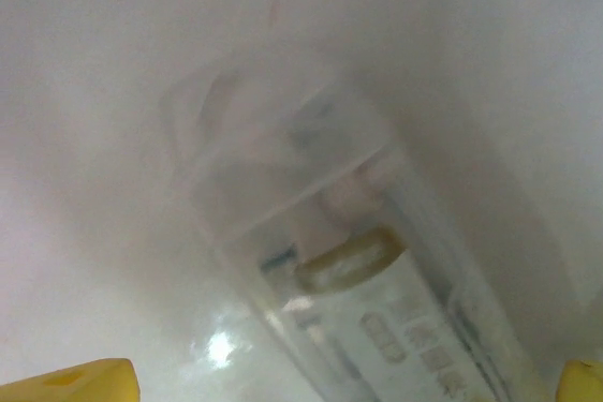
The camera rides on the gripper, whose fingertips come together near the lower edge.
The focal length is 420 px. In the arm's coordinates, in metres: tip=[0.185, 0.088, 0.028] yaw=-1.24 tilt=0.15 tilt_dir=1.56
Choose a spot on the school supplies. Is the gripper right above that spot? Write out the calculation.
School supplies: pixel (376, 350)
Spot straight below the gripper: (347, 382)
Gap right in the picture ≈ 0.006 m
Gap up in the picture ≈ 0.013 m
Picture right, in the arm's axes = (cos(yaw), sin(yaw)) = (cos(-1.24), sin(-1.24)) = (0.325, -0.946)
Picture up, in the arm's axes = (-sin(yaw), cos(yaw)) = (0.946, 0.325)
Move = gap right × picture right + gap up × picture up = 0.006 × (0.325, -0.946) + 0.013 × (0.946, 0.325) = (0.014, -0.001) m
Target = tip + move = (0.185, 0.088) + (0.014, -0.001) = (0.199, 0.087) m
Length of the move = √(0.014² + (-0.001)²) = 0.014 m
Lined up (within 0.02 m)? 0.014 < 0.02, so yes
